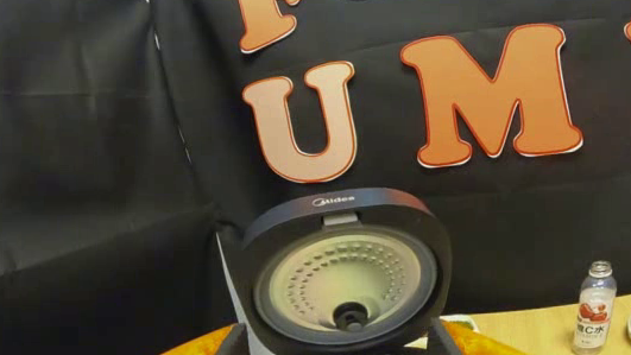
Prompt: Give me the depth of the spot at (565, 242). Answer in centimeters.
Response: Approximately 64.2 centimeters.

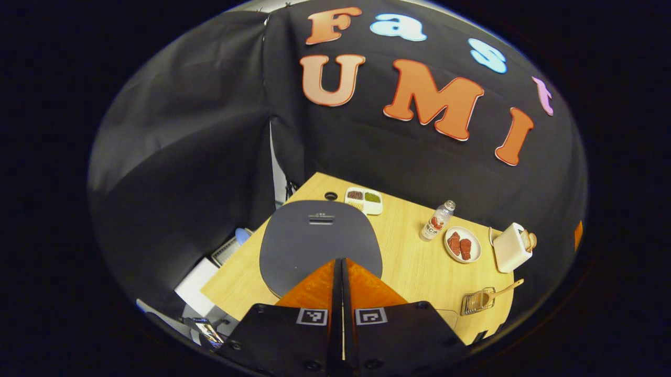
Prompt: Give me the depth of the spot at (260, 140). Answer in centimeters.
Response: Approximately 86.0 centimeters.

